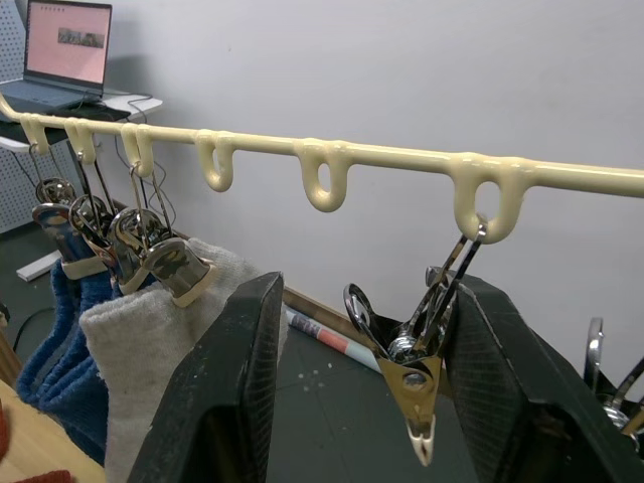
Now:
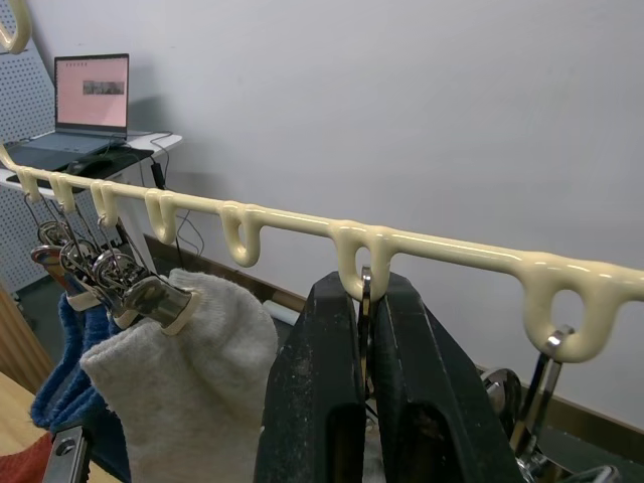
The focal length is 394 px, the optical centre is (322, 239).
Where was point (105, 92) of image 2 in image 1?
[82, 43]
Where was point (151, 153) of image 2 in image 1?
[127, 114]
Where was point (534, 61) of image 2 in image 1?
[526, 68]
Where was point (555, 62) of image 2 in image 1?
[545, 71]
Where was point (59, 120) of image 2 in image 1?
[29, 67]
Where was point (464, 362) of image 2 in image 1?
on the gripper
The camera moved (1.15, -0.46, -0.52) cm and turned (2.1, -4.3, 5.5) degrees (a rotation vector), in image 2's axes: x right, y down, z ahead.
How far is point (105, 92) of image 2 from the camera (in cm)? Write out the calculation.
Match in image 1: (82, 43)
Lens distortion: small
With the camera's turn undone = (82, 43) rotated by (-2.1, 4.3, -5.5) degrees = (108, 89)
Parallax in x = 108 − 105 = 3 px, too small to triangulate
Estimated depth ≈ 104.5 cm
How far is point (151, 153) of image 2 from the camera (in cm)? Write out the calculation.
Match in image 1: (127, 114)
Lens distortion: small
With the camera's turn undone = (127, 114) rotated by (-2.1, 4.3, -5.5) degrees = (154, 151)
Parallax in x = 154 − 151 = 3 px, too small to triangulate
Estimated depth ≈ 96.1 cm
